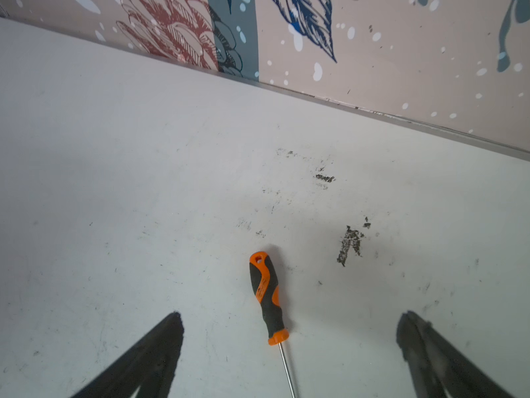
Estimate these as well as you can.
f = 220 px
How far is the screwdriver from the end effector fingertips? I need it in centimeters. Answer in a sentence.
The screwdriver sits 12.5 cm from the gripper's fingertips.
